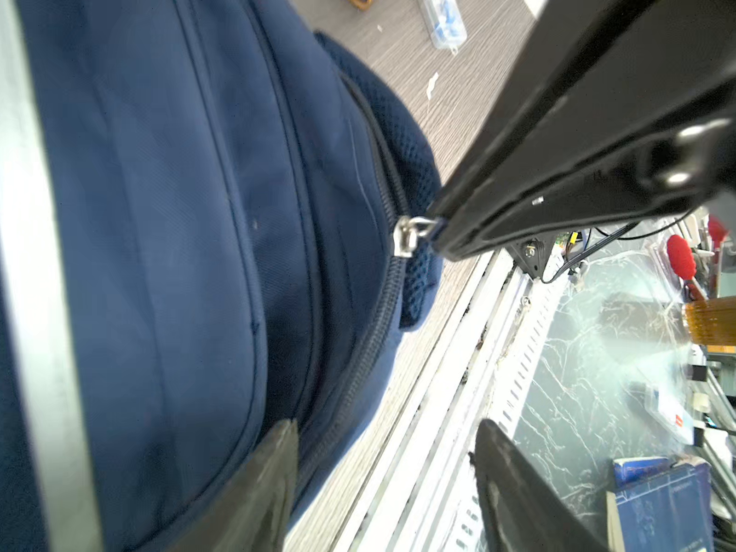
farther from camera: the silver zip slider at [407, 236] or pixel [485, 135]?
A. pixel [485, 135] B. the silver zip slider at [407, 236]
B
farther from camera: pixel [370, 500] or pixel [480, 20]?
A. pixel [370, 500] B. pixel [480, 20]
B
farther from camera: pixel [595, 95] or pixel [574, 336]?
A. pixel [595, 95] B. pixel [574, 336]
B
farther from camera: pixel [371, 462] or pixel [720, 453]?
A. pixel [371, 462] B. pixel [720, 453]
B
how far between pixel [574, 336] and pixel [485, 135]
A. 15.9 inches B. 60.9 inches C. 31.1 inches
A
